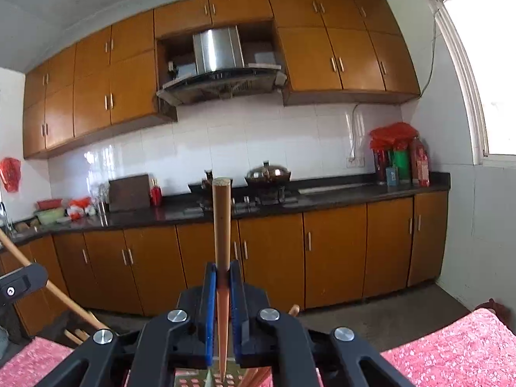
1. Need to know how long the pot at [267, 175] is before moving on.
1.0 feet
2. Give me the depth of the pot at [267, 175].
5.0 feet
